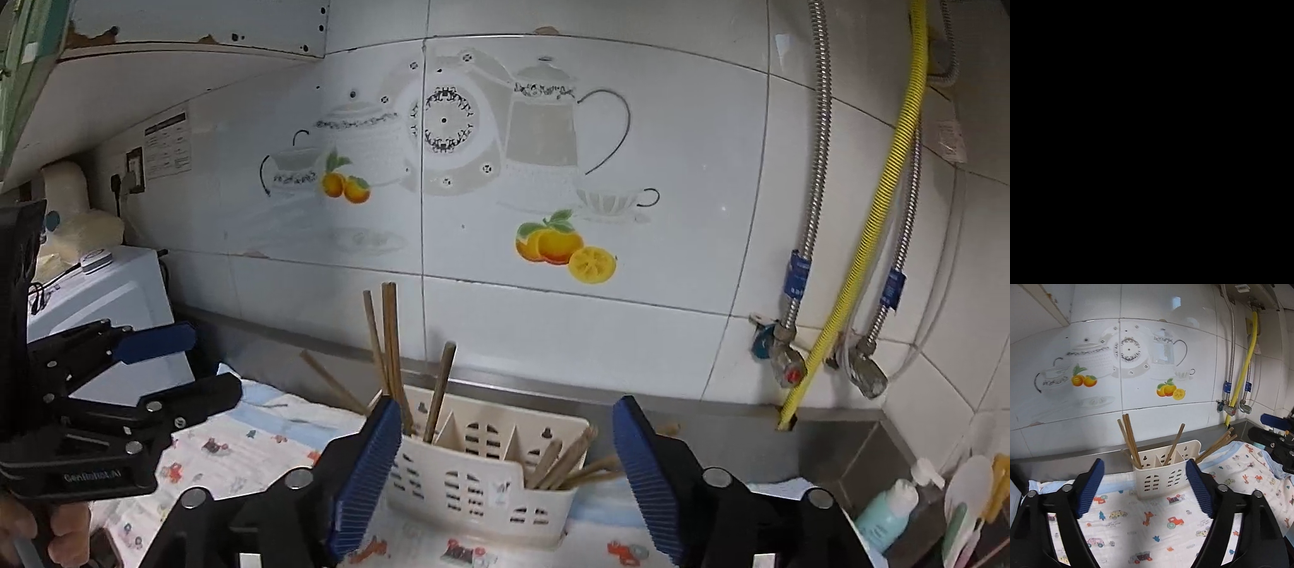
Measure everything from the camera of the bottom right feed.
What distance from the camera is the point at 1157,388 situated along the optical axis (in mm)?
370

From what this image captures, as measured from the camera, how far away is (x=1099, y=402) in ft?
1.072

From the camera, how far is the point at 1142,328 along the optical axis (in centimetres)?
27.6

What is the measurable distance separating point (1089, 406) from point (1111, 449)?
0.468 feet

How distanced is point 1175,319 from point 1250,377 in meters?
0.488

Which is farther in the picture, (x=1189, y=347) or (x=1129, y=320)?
(x=1189, y=347)

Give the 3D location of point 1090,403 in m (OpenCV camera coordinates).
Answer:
(-0.159, -0.058, 0.318)

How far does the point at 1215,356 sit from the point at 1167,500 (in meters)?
0.497

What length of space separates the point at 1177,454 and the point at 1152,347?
0.986ft

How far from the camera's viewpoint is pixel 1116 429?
38.1cm

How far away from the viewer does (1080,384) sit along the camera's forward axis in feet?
0.939

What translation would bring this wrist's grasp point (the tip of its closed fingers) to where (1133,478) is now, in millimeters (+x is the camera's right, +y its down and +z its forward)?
(-52, 139, 288)

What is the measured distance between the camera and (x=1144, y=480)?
304mm

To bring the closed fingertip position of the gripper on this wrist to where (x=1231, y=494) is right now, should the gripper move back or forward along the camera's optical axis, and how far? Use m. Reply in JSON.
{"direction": "back", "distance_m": 0.062}

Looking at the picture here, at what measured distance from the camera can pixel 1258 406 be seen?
53.5 centimetres

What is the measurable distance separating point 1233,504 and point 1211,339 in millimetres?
474

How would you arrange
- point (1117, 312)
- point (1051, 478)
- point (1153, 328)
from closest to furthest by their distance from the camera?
point (1117, 312) → point (1153, 328) → point (1051, 478)

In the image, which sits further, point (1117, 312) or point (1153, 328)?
point (1153, 328)

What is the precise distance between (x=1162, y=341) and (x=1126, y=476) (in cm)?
42.3

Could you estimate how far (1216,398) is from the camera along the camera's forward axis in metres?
0.475

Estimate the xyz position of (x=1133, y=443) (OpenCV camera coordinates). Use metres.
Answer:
(-0.043, 0.041, 0.312)

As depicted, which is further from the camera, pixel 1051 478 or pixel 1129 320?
pixel 1051 478

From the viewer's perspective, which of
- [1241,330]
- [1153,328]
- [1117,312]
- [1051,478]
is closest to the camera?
[1117,312]

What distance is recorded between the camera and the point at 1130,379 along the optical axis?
0.330 metres

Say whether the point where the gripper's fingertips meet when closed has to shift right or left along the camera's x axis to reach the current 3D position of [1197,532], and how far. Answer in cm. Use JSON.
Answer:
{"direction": "right", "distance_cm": 12.9}

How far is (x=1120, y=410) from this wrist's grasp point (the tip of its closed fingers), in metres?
0.254

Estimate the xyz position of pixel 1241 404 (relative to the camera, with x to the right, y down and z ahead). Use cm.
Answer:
(40.4, -9.4, 50.5)
